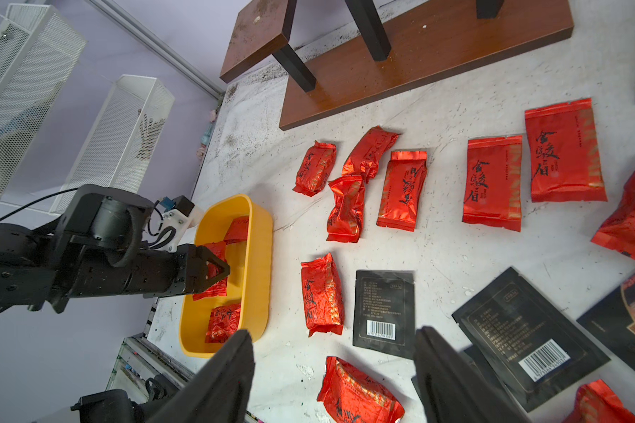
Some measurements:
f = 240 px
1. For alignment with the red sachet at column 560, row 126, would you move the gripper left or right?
Right
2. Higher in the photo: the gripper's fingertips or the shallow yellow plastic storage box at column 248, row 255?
The shallow yellow plastic storage box at column 248, row 255
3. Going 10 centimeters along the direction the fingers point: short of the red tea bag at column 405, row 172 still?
Yes
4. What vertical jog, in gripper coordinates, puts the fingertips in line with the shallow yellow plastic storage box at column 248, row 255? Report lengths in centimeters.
14.9 centimeters down
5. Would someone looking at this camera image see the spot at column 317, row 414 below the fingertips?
Yes
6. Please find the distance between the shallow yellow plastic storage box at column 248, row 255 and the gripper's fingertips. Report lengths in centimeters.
31.2 centimeters
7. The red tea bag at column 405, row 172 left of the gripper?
No
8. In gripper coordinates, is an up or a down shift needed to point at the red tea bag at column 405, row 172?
Down
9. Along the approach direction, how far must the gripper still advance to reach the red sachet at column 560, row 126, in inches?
7.9 inches
